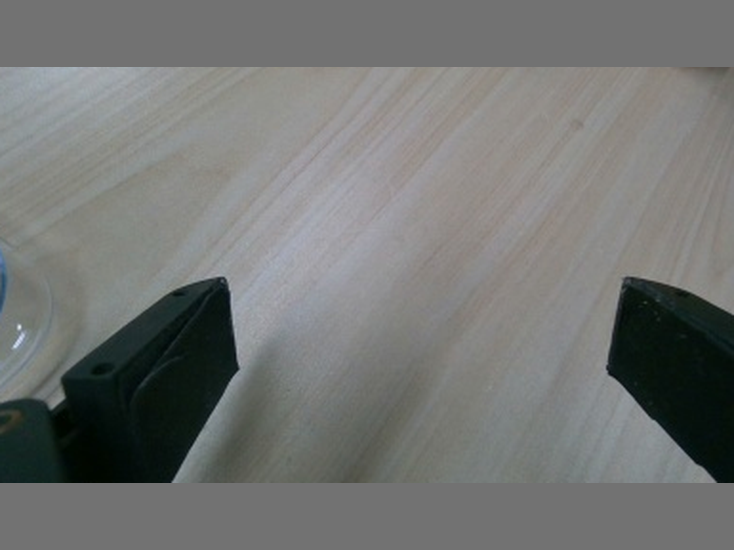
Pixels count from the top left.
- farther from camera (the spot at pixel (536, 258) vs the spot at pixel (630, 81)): the spot at pixel (630, 81)
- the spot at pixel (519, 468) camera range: 12.9 centimeters
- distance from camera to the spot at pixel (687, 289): 15.7 centimeters
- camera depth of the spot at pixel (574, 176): 16.7 centimeters
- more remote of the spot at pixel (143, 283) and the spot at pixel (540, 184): the spot at pixel (540, 184)
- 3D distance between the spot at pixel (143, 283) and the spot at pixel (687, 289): 19.7 centimeters
